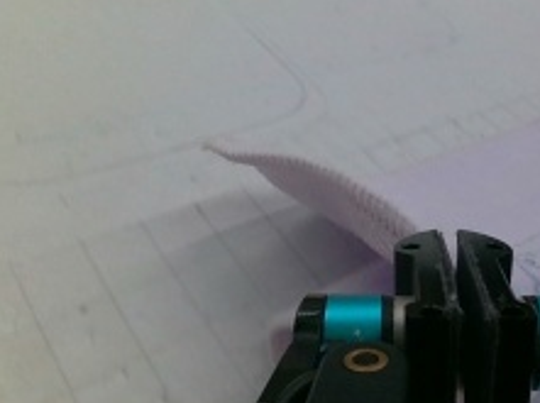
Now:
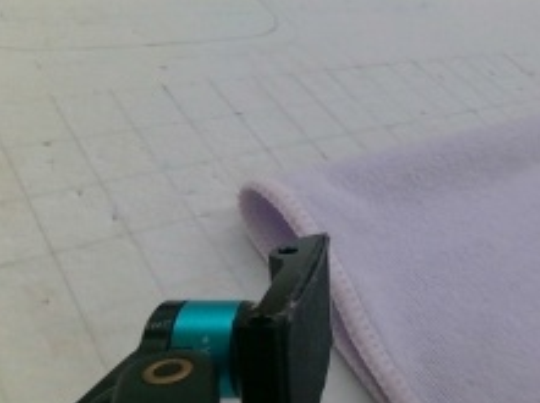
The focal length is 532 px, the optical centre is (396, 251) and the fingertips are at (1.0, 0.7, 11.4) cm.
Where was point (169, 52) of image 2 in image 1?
[197, 156]
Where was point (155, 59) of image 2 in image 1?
[183, 169]
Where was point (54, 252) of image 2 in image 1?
out of view
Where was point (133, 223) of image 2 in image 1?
out of view
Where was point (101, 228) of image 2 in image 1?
out of view
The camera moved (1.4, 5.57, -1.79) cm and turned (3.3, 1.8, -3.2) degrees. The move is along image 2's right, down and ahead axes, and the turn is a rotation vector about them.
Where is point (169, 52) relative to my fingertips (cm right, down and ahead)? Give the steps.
Same point in image 1: (197, 156)
Lens distortion: small
With the camera's turn undone = (197, 156) rotated by (-3.3, -1.8, 3.2) degrees = (184, 175)
Shift in y = 175 − 52 = 123 px
Pixels from centre = 175 − 251 = -76 px
Depth = (focal length × move down − pixels from centre × move ahead) / shift = (532 × 5.57 − (-76) × (-1.79)) / 123 = (2963.24 − 136.04) / 123 = 2827.2 / 123 = 23.0 cm
Right of the camera = (x − centre x) × depth / focal length = (169 − 396) × 23.0 / 532 = -9.8 cm
Down from the camera = (y − centre y) × depth / focal length = (52 − 251) × 23.0 / 532 = -8.6 cm
Offset = (right, down, depth) − fingertips = (-9.8, -8.6, 23.0) − (1.0, 0.7, 11.4) = (-10.8, -9.3, 11.6) cm
Is that point where the fingertips would close? no
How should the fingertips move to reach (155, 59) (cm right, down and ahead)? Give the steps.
Same point in image 1: (183, 169)
Lens distortion: small
With the camera's turn undone = (183, 169) rotated by (-3.3, -1.8, 3.2) degrees = (169, 187)
Shift in y = 187 − 59 = 128 px
Pixels from centre = 187 − 251 = -64 px
Depth = (focal length × move down − pixels from centre × move ahead) / shift = (532 × 5.57 − (-64) × (-1.79)) / 128 = (2963.24 − 114.56) / 128 = 2848.68 / 128 = 22.3 cm
Right of the camera ≈ -10.2 cm
Down from the camera ≈ -8.1 cm
Offset = (right, down, depth) − fingertips = (-10.2, -8.1, 22.3) − (1.0, 0.7, 11.4) = (-11.2, -8.8, 10.9) cm
Is that point where the fingertips would close? no
